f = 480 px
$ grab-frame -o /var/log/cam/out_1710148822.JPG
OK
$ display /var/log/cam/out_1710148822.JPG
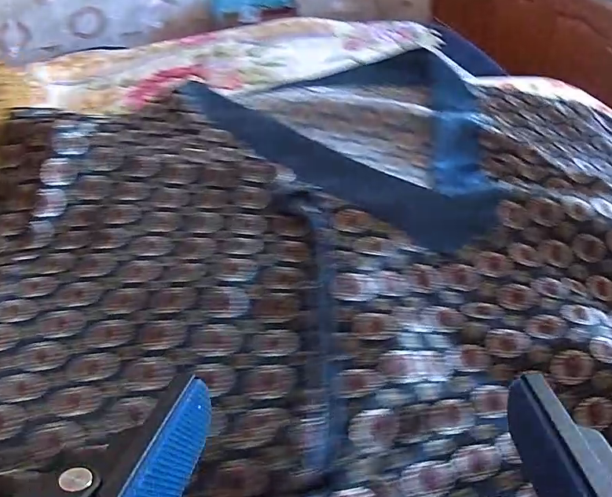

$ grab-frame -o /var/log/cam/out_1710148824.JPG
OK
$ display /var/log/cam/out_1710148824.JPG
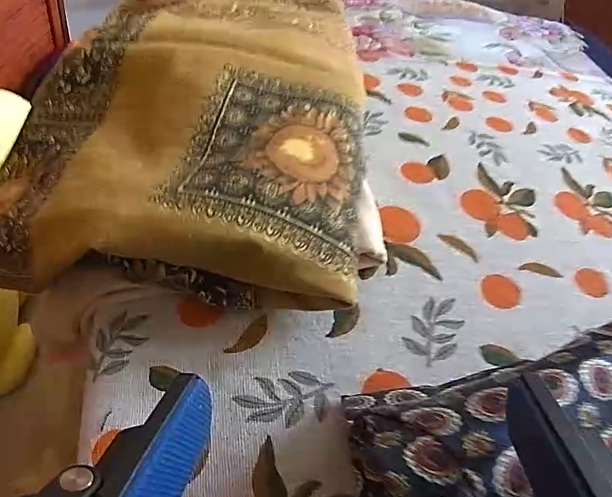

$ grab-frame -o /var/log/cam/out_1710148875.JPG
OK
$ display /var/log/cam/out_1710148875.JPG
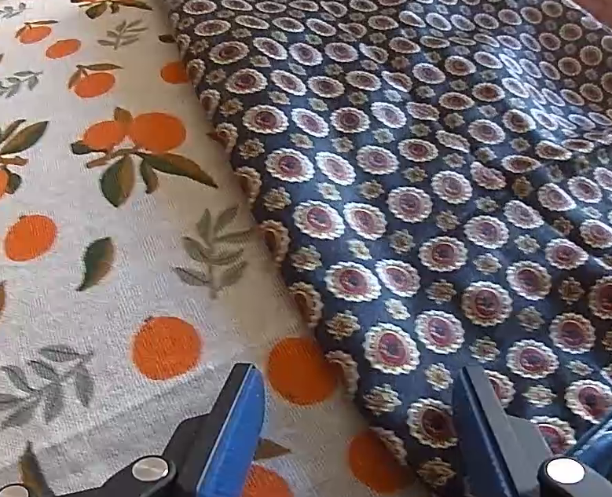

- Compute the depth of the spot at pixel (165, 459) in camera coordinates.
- Around 7.6 centimeters
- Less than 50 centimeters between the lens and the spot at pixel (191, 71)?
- Yes
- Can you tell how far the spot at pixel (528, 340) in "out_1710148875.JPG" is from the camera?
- Around 13.2 centimeters
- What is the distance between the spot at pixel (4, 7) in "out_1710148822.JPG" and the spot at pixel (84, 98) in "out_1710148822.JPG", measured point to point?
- Around 104.4 centimeters
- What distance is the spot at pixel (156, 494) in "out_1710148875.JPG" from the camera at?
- Around 6.8 centimeters
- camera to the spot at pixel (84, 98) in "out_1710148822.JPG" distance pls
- Around 95.8 centimeters
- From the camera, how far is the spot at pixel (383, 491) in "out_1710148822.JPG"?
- Around 14.3 centimeters
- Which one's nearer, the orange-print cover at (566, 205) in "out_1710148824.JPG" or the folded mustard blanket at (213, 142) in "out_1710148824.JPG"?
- The folded mustard blanket
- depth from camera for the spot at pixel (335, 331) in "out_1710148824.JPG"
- Around 19.0 centimeters
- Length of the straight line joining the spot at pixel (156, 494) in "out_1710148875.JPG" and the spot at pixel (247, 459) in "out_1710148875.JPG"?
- Around 2.9 centimeters
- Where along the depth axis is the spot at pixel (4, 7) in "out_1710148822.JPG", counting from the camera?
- Around 144.3 centimeters
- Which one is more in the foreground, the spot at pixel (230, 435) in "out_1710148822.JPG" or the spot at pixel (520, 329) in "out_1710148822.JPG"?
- The spot at pixel (230, 435) in "out_1710148822.JPG"
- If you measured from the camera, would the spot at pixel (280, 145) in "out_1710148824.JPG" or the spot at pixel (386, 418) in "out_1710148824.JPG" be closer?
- The spot at pixel (386, 418) in "out_1710148824.JPG"
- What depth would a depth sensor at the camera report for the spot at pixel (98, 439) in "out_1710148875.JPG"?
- Around 10.8 centimeters
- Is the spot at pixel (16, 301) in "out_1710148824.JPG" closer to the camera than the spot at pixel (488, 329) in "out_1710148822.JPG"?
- No
